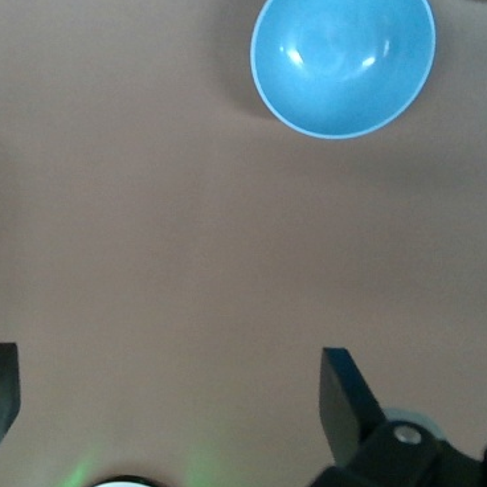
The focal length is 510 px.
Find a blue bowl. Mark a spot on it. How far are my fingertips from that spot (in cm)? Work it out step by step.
Where the fingertips would meet: pixel (170, 374), depth ≈ 16.4 cm
Blue bowl: pixel (344, 39), depth ≈ 42.6 cm
Ahead = object depth - fingertip depth = 42.6 - 16.4 = 26.2 cm
Right of the fingertips ≈ 12.9 cm
Down from the fingertips ≈ -18.0 cm
Total distance = √(ahead² + right² + down²) = √(26.2² + 12.9² + (-18.0)²) = 34.3 cm
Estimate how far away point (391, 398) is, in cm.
57.4
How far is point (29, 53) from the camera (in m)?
0.452
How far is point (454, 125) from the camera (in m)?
0.451
